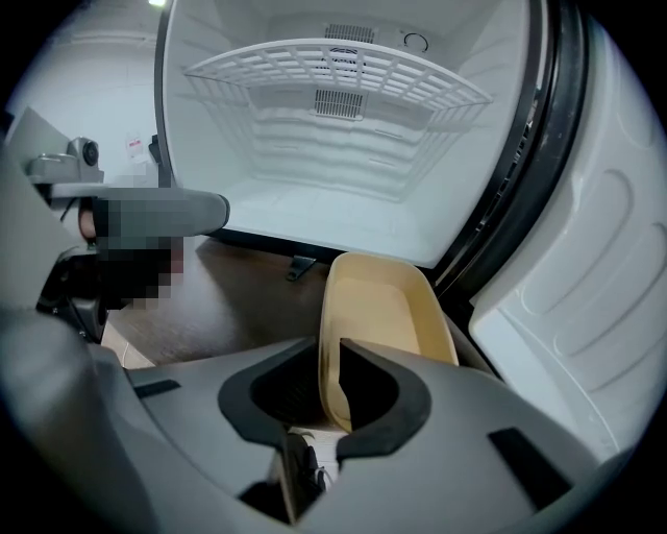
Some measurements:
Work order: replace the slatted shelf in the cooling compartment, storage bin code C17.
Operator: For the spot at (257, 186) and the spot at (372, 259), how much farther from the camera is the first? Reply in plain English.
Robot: The spot at (257, 186) is farther by 4.6 inches.
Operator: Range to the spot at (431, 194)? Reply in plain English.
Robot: Maybe 8.2 inches.
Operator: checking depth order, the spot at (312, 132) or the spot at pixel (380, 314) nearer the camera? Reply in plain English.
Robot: Closer: the spot at pixel (380, 314)
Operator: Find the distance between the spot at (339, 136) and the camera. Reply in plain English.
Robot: The camera is 10.5 inches from the spot at (339, 136).
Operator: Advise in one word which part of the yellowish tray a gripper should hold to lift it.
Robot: Rim
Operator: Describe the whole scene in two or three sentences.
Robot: A gripper with dark jaws holds a pale yellow tray in front of an open, empty refrigerator compartment. Inside the white compartment is a slatted white shelf, and the open door is on the right. A brown surface lies below the compartment, and part of the left side of the image is pixelated.
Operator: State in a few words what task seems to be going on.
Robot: Placing a tray in a fridge
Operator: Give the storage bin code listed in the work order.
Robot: The storage bin code is C17.
